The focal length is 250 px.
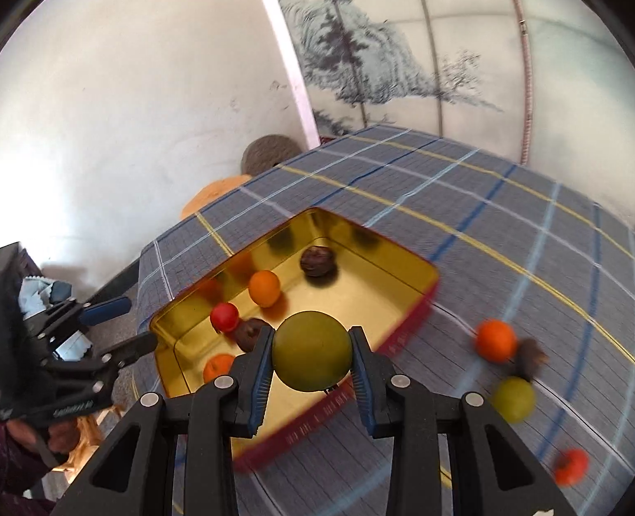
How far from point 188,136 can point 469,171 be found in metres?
1.547

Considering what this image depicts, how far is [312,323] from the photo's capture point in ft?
0.333

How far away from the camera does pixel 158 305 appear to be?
306mm

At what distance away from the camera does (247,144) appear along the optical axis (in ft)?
5.141

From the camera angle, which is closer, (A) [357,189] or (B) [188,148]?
(A) [357,189]

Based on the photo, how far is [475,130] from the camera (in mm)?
755

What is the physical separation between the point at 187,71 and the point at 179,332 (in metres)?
1.611

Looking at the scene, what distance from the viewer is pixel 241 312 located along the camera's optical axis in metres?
0.264

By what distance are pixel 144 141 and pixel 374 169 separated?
1.457 m

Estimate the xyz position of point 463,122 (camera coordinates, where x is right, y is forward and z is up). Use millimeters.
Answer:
(595, 798, 554)

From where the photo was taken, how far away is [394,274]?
0.249 meters

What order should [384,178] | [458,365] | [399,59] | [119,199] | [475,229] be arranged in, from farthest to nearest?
[119,199]
[399,59]
[384,178]
[475,229]
[458,365]

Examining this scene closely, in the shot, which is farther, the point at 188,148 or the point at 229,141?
the point at 229,141

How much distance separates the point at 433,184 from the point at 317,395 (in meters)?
0.355

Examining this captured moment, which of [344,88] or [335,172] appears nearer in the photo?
[335,172]

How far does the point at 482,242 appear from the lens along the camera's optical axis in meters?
0.262

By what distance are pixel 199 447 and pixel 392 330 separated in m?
0.139

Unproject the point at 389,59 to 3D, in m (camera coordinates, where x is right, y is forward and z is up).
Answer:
(0.351, 0.905, 0.960)

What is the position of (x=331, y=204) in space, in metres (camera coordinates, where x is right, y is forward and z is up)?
(0.022, 0.385, 0.082)

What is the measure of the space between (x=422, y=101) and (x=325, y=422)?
1.256 metres

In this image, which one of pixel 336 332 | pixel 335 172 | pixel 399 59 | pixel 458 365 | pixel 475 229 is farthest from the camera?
pixel 399 59

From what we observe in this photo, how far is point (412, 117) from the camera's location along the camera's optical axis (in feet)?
3.441

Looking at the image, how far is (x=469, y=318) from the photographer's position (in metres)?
0.199
